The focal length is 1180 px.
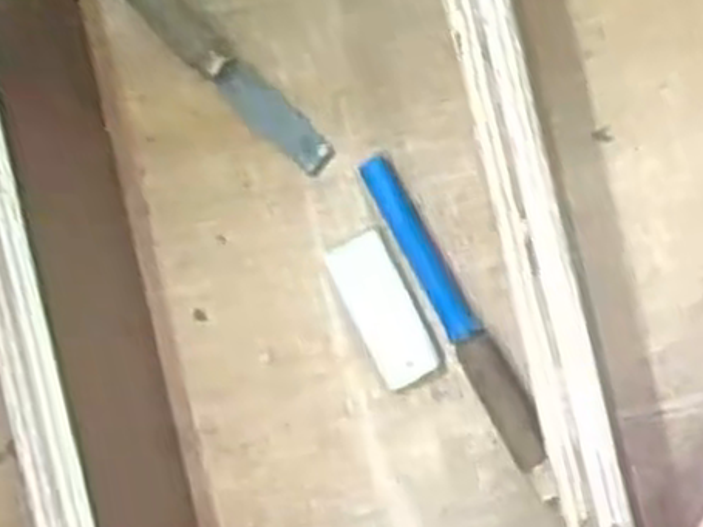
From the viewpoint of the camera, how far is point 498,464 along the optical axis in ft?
2.607

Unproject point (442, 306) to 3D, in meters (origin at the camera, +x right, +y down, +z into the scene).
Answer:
(0.060, 0.028, 0.772)

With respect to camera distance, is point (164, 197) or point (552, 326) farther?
point (164, 197)

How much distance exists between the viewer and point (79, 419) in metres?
0.692

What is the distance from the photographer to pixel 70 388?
2.260ft

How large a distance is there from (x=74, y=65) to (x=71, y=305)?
17.2 centimetres

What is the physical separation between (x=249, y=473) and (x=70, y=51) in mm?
298

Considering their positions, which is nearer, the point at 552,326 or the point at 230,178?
the point at 552,326

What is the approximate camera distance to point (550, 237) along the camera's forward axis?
633 millimetres

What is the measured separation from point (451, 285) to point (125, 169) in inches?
9.06

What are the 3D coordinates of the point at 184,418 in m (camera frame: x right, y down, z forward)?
(-0.112, 0.105, 0.820)

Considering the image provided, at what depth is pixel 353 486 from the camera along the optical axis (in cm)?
80.4

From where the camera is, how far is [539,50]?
2.514 ft

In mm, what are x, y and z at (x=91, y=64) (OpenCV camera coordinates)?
(-167, -129, 805)

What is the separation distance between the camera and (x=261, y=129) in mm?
797

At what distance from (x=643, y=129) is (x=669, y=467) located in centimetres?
22.3

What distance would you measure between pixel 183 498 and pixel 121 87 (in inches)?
10.77

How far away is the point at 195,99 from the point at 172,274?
0.385ft

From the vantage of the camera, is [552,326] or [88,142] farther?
[88,142]

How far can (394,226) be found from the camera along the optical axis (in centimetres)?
78.3

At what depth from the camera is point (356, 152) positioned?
792 millimetres
